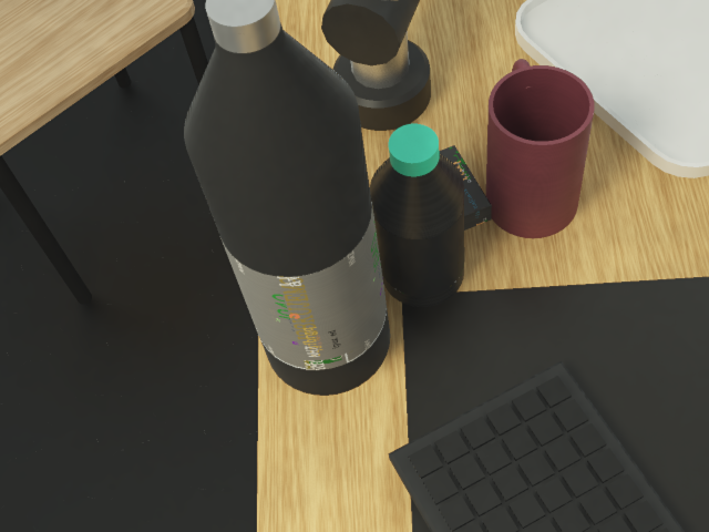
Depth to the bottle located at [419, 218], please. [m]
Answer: Approximately 0.596 metres.
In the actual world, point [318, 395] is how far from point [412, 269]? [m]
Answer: The distance is about 0.107 metres.
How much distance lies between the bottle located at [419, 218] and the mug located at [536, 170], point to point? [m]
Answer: Looks like 0.097 metres.
